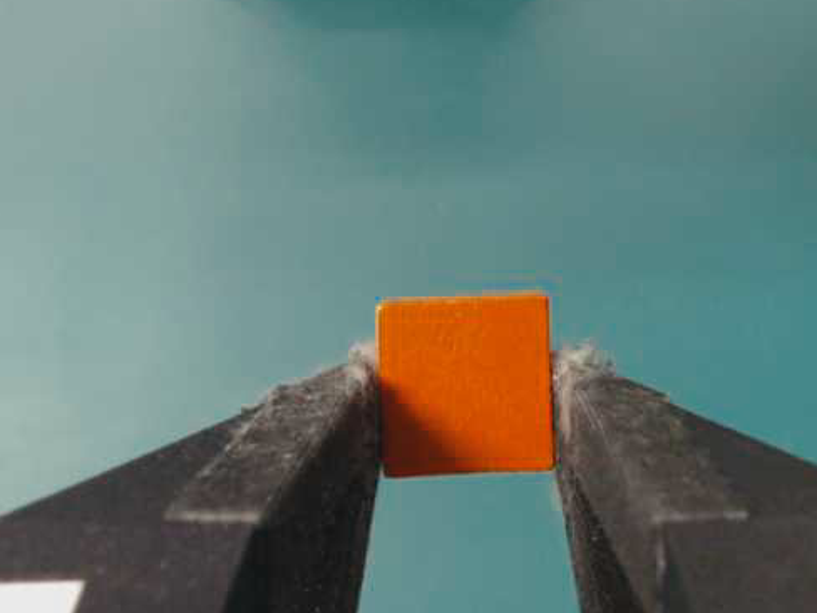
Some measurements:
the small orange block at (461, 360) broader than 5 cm no
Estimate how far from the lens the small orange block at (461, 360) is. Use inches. 6 in
